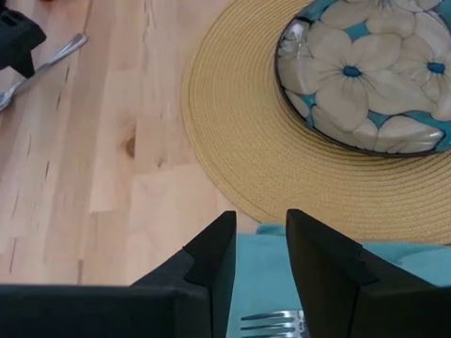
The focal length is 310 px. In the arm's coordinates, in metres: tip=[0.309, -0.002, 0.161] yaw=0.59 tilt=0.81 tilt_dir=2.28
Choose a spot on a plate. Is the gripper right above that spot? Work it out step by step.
Plate: at (395, 69)
Spot straight below the gripper: (273, 277)
Gap right in the picture ≈ 0.136 m
Gap up in the picture ≈ 0.200 m
Picture right, in the arm's axes = (cos(yaw), sin(yaw)) = (cos(0.59), sin(0.59)) = (0.831, 0.556)
Picture up, in the arm's axes = (-sin(yaw), cos(yaw)) = (-0.556, 0.831)
Move = gap right * picture right + gap up * picture up = 0.136 * (0.831, 0.556) + 0.200 * (-0.556, 0.831) = (0.002, 0.242) m
Target = tip + move = (0.309, -0.002) + (0.002, 0.242) = (0.311, 0.240) m
Length of the move = sqrt(0.002^2 + 0.242^2) = 0.242 m
Lined up (within 0.02 m)? 0.242 >= 0.02, so no
